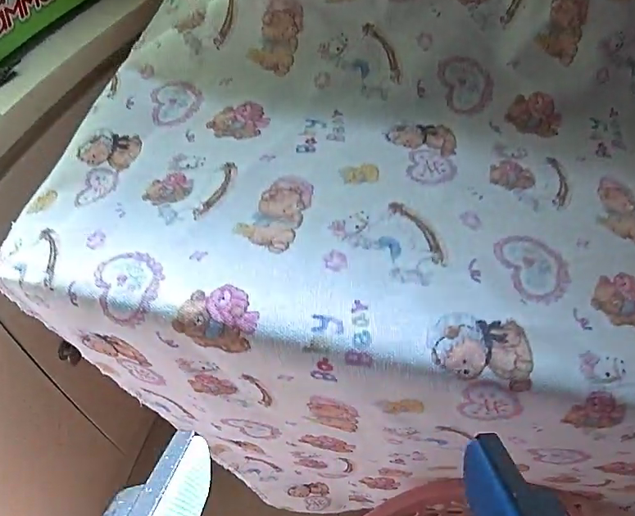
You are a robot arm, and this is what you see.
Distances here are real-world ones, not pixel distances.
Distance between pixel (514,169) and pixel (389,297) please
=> Looks like 11 centimeters.
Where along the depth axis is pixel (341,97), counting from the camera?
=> Around 28 centimeters.
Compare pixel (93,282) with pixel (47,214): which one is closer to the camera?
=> Pixel (93,282) is nearer.
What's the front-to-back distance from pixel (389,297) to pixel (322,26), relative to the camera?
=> Approximately 9 centimeters.
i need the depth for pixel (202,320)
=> Around 19 centimeters.
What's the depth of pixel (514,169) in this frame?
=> Estimated at 24 centimeters.
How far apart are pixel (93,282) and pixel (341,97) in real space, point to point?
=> approx 17 centimeters
